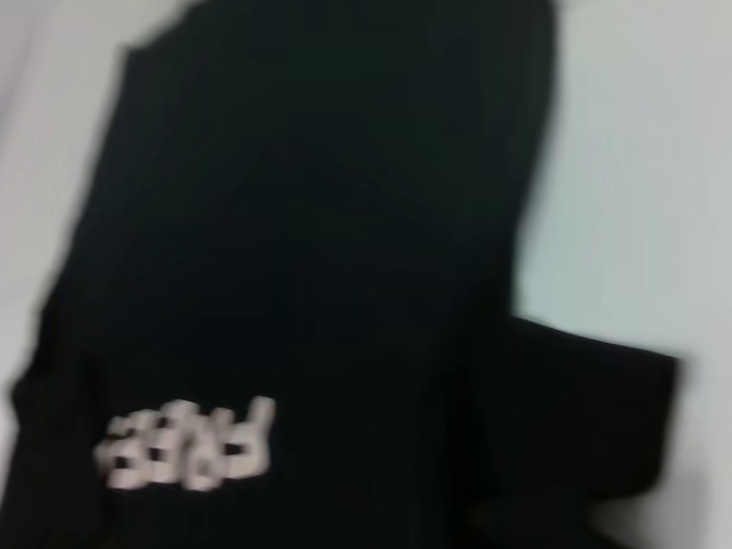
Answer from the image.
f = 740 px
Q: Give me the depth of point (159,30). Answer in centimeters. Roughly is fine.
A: 81 centimeters.
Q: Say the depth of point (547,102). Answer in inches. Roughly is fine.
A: 15 inches.
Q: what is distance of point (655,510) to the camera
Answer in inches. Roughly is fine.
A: 11 inches.
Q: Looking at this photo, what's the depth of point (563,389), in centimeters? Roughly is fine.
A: 32 centimeters.
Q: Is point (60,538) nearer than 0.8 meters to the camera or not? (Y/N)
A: Y.
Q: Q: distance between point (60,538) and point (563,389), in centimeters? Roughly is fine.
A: 39 centimeters.
